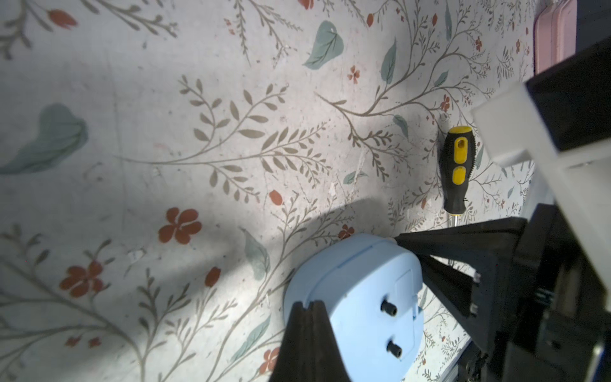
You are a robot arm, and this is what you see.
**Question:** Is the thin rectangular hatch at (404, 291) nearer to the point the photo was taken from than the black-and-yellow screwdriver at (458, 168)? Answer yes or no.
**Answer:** yes

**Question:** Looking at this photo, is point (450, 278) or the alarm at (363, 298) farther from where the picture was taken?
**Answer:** point (450, 278)

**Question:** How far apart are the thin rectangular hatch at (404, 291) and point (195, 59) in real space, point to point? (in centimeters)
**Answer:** 15.9 cm

